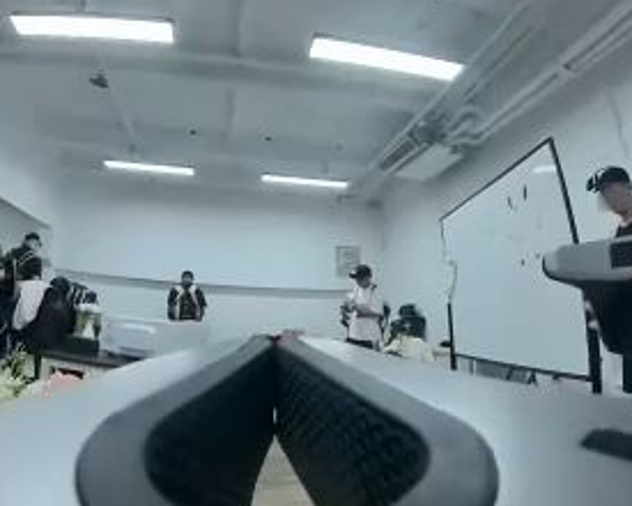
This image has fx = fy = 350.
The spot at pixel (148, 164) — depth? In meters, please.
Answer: 4.27
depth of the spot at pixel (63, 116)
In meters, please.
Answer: 3.89
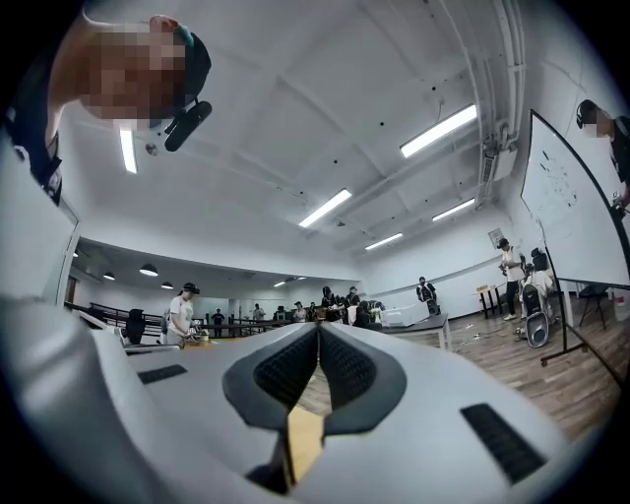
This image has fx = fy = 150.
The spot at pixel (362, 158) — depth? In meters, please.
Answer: 2.66
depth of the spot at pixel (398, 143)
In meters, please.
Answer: 2.29
